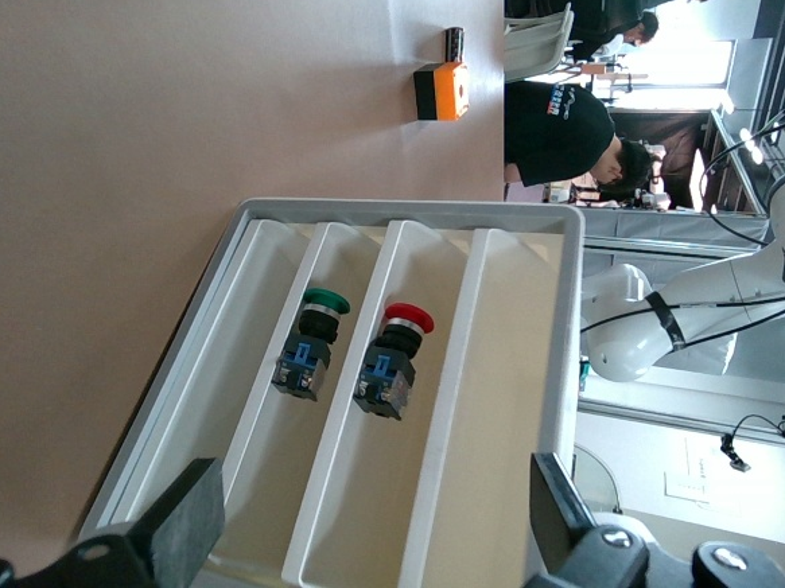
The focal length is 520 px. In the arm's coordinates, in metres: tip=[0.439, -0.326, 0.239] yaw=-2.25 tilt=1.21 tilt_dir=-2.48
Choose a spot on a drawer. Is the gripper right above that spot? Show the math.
Drawer: pixel (428, 479)
Where the gripper would land: left of the image
Offset right in the image: about 0.115 m
Offset up in the image: about -0.099 m
Image right, in the arm's axes = (cos(yaw), sin(yaw)) = (cos(-2.25), sin(-2.25)) = (-0.628, -0.778)
Image up, in the arm's axes = (-sin(yaw), cos(yaw)) = (0.778, -0.628)
Move = offset right * image right + offset up * image up = 0.115 * (-0.628, -0.778) + (-0.099) * (0.778, -0.628) = (-0.149, -0.027) m
Target = tip + move = (0.439, -0.326) + (-0.149, -0.027) = (0.290, -0.353) m
Length of the move = sqrt((-0.149)^2 + (-0.027)^2) = 0.151 m
Lined up (within 0.02 m)? 0.151 >= 0.02, so no
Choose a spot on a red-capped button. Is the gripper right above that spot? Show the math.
Red-capped button: pixel (392, 359)
Where the gripper would land: left of the image
Offset right in the image: about 0.175 m
Offset up in the image: about -0.058 m
Image right, in the arm's axes = (cos(yaw), sin(yaw)) = (cos(-2.25), sin(-2.25)) = (-0.628, -0.778)
Image up, in the arm's axes = (-sin(yaw), cos(yaw)) = (0.778, -0.628)
Move = offset right * image right + offset up * image up = 0.175 * (-0.628, -0.778) + (-0.058) * (0.778, -0.628) = (-0.155, -0.100) m
Target = tip + move = (0.439, -0.326) + (-0.155, -0.100) = (0.284, -0.426) m
Length of the move = sqrt((-0.155)^2 + (-0.100)^2) = 0.184 m
Lined up (within 0.02 m)? 0.184 >= 0.02, so no
